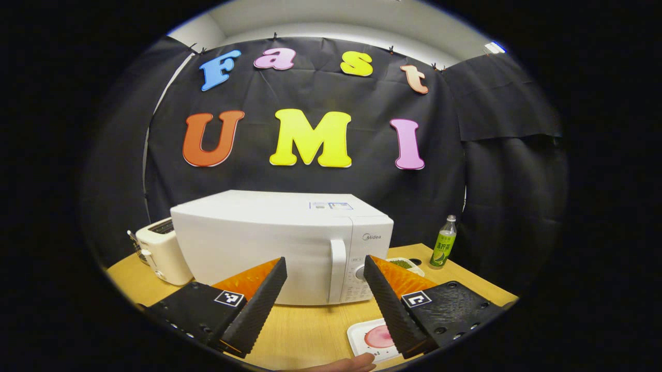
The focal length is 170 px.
| the point at 410,125 camera depth | 73 centimetres |
| spatial distance the point at 453,116 to the vertical handle at 336,268 | 117 centimetres |
| the point at 427,268 or the white microwave at 258,243 in front | the white microwave at 258,243 |
